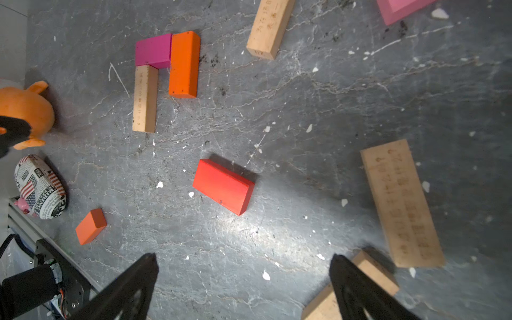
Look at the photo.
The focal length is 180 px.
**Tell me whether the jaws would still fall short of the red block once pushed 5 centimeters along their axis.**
yes

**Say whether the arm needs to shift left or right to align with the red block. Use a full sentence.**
The lateral correction needed for the red block is to the left.

